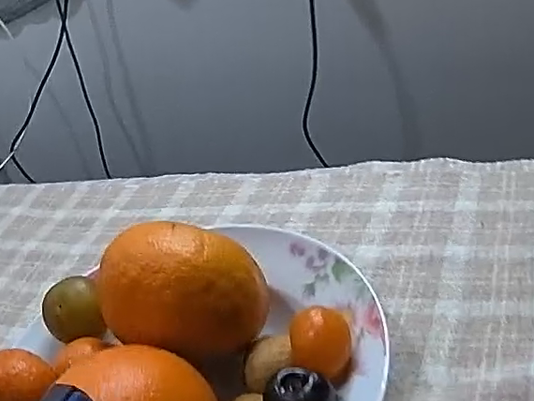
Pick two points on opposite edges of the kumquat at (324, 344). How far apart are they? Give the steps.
True span: about 2.3 cm
Edge pixels: (289, 344), (352, 344)
Span in the image = 352 - 289 = 63 px
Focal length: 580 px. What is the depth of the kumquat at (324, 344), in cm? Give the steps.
Depth = focal length * true span / span in the image = 580 * 2.3 / 63 = 21.2 cm
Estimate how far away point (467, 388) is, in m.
0.223
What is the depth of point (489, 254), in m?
0.284
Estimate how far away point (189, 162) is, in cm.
60.3
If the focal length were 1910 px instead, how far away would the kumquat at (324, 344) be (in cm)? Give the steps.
Depth = focal length * true span / span in the image = 1910 * 2.3 / 63 = 69.7 cm
